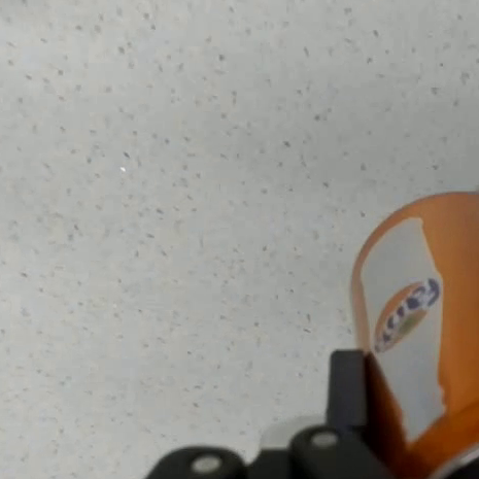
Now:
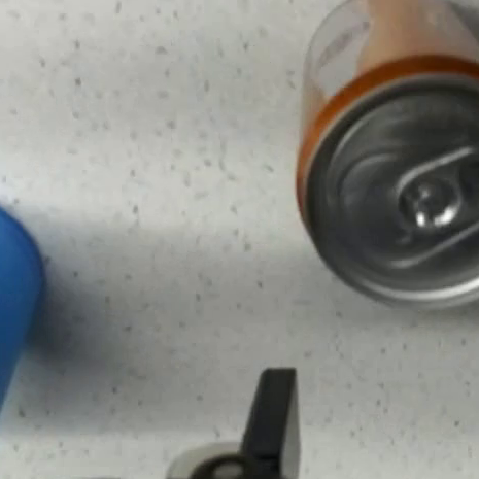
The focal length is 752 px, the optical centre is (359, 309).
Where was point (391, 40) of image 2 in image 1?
moved
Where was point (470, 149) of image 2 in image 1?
moved
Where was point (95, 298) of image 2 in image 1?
out of view
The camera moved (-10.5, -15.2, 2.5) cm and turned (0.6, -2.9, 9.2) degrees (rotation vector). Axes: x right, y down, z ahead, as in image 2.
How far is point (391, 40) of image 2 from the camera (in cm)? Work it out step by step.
Match in image 1: it moved, so can't triangulate
Estimated depth ≈ 16.8 cm
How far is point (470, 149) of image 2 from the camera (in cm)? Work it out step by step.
Match in image 1: it moved, so can't triangulate
Estimated depth ≈ 15.5 cm
